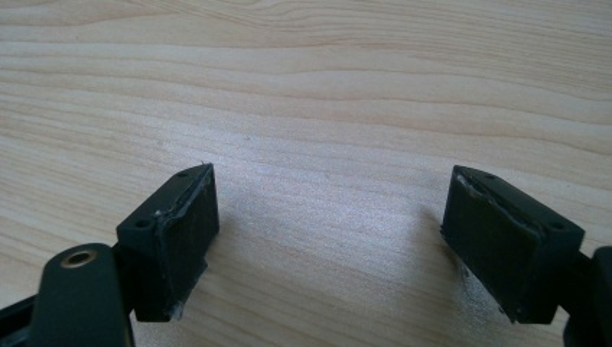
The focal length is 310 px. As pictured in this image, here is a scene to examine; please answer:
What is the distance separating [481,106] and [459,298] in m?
0.076

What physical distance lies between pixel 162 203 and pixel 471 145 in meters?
0.107

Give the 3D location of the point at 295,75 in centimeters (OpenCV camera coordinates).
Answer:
(-0.4, -4.1, 13.3)

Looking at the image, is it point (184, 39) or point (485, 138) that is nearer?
point (485, 138)

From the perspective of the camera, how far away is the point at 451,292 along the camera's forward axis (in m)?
0.094

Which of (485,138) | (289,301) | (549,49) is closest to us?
(289,301)

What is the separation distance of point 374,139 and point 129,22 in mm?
130

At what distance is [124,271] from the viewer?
0.061 m

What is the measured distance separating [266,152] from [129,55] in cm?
8.2

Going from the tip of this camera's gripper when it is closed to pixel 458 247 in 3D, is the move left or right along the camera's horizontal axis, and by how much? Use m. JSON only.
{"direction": "right", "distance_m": 0.035}

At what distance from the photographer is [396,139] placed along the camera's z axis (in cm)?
11.8

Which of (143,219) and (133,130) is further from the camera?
(133,130)

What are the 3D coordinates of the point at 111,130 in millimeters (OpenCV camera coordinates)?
(-75, -16, 121)

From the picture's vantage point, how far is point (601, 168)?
0.113 metres

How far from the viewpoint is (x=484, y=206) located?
0.241 feet

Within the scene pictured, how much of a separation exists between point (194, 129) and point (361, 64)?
7.6cm

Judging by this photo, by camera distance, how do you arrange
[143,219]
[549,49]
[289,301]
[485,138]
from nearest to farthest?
[143,219]
[289,301]
[485,138]
[549,49]

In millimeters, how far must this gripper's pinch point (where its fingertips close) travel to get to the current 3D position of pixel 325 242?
20

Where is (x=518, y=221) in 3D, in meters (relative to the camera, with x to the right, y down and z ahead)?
(0.044, 0.010, 0.064)

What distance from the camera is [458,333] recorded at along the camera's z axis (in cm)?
8.9

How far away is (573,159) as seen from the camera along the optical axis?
114 millimetres

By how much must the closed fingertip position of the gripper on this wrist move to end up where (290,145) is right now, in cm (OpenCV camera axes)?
(-1.4, -1.7, 0.5)

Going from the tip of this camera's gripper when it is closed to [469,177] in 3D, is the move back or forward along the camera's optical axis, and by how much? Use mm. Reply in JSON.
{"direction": "back", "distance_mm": 32}

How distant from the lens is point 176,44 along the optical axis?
0.467 ft

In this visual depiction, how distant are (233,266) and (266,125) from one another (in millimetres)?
54

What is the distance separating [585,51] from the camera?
140mm
